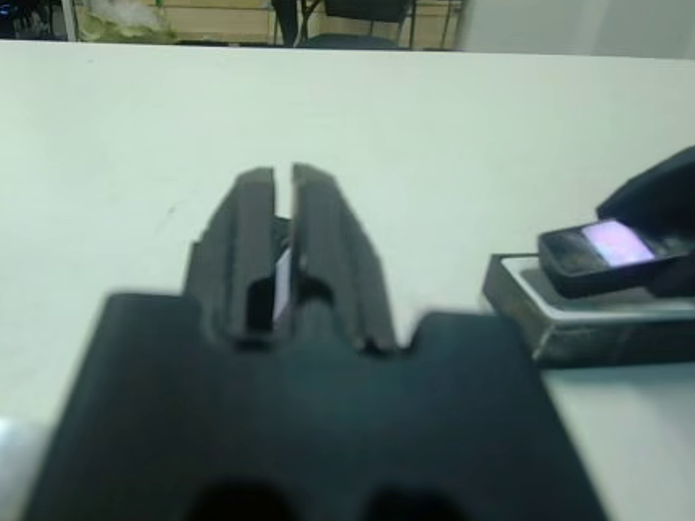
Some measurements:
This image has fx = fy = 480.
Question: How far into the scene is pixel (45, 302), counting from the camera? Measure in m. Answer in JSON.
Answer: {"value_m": 0.200}

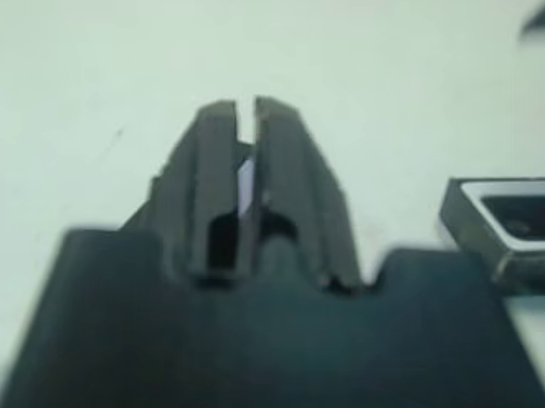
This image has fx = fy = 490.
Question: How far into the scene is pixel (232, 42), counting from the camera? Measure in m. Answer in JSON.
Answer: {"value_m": 0.413}

